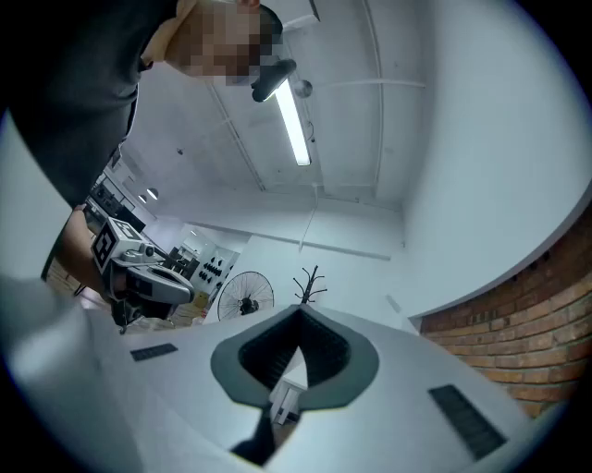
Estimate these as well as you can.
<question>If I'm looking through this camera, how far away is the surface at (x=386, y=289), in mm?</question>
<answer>1399 millimetres</answer>
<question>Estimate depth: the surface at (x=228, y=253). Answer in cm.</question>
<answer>509.0 centimetres</answer>
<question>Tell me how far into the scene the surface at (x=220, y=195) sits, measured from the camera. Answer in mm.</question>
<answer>3847 millimetres</answer>
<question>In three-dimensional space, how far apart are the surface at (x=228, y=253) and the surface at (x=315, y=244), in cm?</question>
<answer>430.3 centimetres</answer>
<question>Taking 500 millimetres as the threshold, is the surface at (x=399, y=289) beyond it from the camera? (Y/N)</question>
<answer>Y</answer>
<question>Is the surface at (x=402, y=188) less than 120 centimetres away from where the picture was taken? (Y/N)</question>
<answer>N</answer>
